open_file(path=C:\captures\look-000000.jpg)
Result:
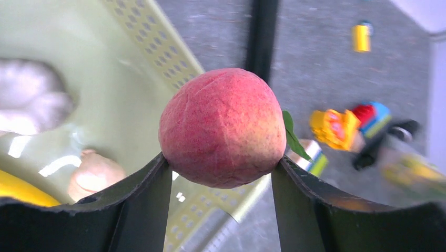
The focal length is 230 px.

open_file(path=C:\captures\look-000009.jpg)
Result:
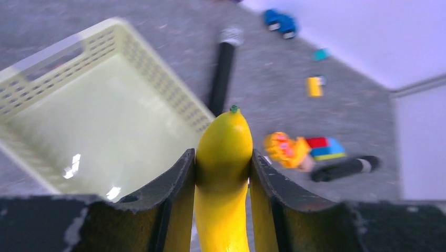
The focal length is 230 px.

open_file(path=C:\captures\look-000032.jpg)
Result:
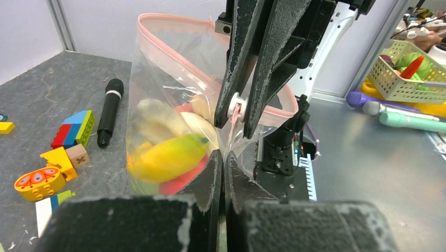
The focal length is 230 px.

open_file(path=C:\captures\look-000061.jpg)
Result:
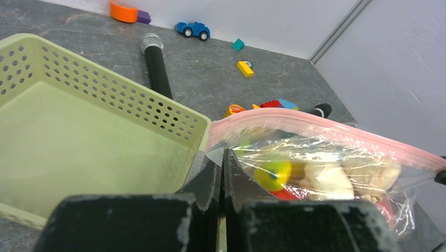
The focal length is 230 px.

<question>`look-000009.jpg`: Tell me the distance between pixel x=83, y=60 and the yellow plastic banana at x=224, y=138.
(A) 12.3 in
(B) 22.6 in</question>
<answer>A</answer>
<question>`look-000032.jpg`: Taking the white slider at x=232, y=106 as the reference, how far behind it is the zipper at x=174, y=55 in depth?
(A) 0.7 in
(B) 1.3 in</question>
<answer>B</answer>
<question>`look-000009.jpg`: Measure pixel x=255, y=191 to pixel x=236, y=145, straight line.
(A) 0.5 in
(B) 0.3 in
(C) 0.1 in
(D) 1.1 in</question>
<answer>D</answer>
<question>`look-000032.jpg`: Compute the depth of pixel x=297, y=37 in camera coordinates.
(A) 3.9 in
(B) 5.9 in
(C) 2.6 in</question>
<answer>B</answer>
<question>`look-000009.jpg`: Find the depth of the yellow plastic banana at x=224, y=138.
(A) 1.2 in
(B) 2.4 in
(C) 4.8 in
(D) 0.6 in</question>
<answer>C</answer>
